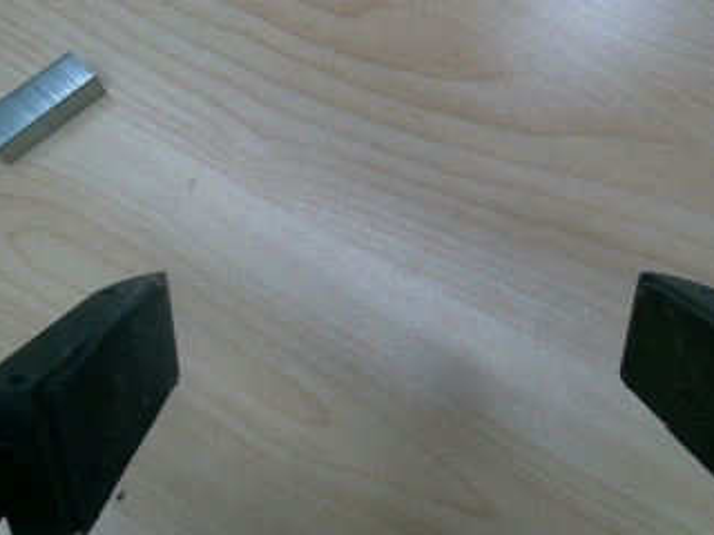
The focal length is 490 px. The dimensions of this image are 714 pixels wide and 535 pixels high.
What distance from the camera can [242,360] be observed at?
0.134m

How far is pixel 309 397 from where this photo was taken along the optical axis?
13.2cm

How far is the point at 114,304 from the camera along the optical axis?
0.250 feet

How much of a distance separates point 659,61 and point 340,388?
16.0cm

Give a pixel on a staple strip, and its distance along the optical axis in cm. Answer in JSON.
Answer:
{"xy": [34, 105], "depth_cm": 14.1}

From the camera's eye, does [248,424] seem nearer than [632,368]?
No

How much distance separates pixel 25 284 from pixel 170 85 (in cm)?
7.4

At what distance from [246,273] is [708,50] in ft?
0.598

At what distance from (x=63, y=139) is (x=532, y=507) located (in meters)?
0.172

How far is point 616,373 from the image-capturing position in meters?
0.140

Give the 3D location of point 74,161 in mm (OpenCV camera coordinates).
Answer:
(-85, -32, 146)

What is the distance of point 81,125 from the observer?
0.149 metres

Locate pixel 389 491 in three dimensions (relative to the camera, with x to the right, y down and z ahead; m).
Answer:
(0.009, 0.059, 0.127)

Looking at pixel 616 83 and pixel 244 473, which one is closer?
pixel 244 473

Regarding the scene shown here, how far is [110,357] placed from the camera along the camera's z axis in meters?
0.070

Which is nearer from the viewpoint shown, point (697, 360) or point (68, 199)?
point (697, 360)

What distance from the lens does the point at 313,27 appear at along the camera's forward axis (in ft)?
0.541

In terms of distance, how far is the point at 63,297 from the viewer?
0.135 meters
